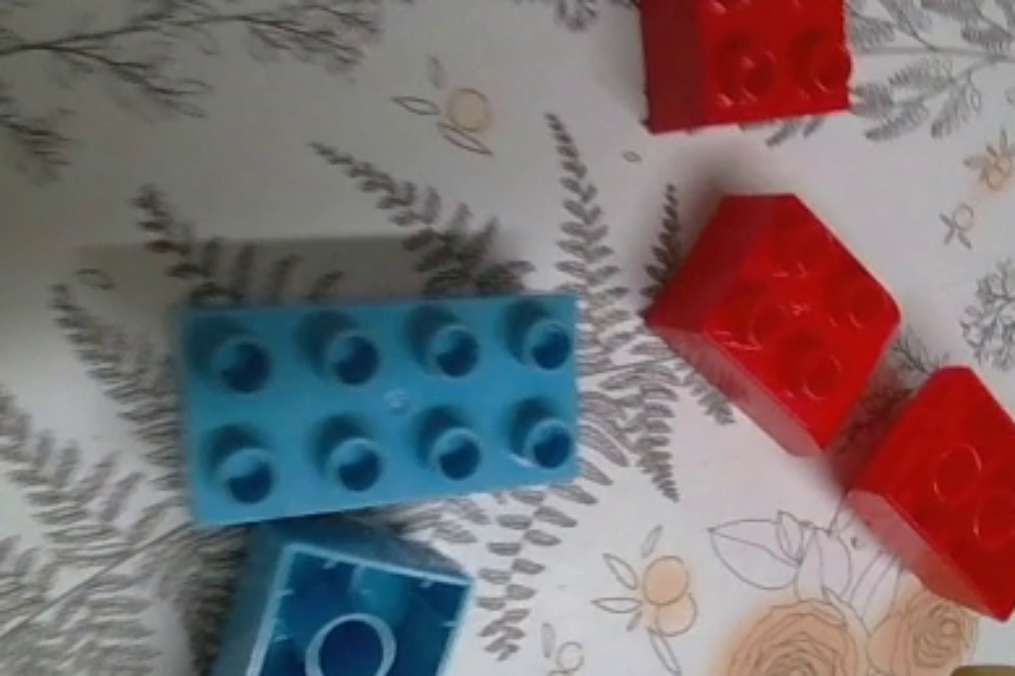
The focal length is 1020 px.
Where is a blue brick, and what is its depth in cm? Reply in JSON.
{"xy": [322, 408], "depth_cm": 15.2}
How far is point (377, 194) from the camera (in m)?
0.172
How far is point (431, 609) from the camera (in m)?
0.164
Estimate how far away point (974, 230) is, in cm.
22.7
